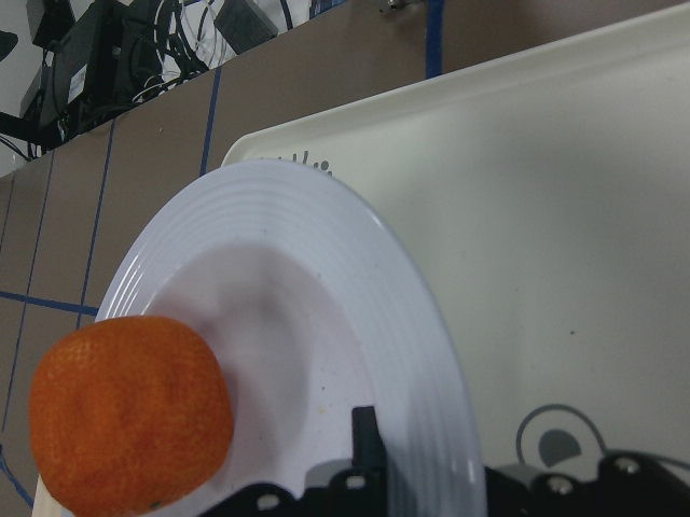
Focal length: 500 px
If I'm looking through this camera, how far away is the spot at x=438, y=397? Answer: Approx. 11.6 cm
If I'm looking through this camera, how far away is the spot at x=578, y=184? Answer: Approx. 21.2 cm
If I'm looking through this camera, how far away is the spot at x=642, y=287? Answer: Approx. 18.9 cm
